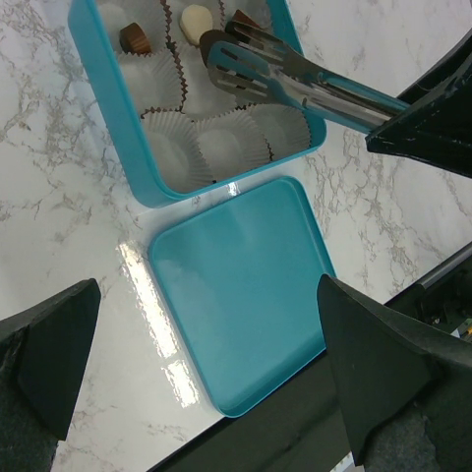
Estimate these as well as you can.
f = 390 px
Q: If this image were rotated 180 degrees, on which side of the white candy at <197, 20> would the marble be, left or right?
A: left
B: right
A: B: right
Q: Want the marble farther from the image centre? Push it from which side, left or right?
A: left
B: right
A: B: right
